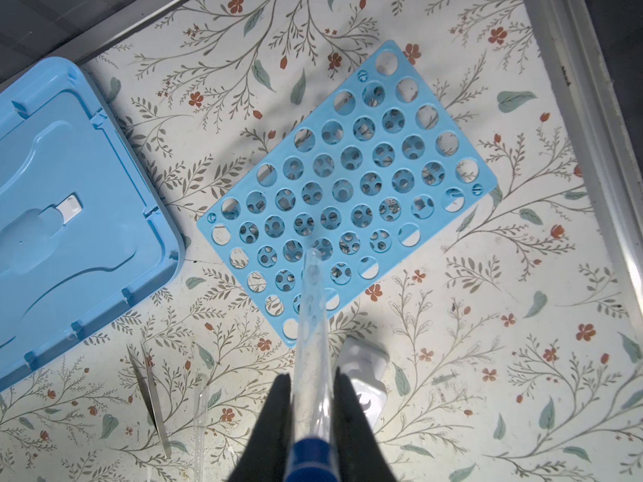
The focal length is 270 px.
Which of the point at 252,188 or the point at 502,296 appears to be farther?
the point at 502,296

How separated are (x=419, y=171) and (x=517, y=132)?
0.121 meters

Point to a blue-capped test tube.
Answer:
(311, 317)

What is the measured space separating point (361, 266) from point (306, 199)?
67 mm

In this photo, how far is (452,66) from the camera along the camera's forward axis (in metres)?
0.247

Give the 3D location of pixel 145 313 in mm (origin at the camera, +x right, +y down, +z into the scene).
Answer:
(-197, 76, 298)

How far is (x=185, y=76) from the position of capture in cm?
26.6

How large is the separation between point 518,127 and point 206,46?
0.305 meters

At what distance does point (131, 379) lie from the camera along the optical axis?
30.8cm

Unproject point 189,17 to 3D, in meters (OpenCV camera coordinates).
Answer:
(-0.132, -0.208, 0.260)

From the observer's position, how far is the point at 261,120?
265 millimetres

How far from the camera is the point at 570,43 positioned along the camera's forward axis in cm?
26.2

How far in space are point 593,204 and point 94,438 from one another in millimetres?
586

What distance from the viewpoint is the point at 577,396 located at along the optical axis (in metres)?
0.270

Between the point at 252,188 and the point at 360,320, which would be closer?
the point at 252,188

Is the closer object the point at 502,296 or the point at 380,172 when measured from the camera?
the point at 380,172

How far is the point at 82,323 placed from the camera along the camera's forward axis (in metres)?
0.300

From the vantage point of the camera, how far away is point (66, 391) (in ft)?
1.038
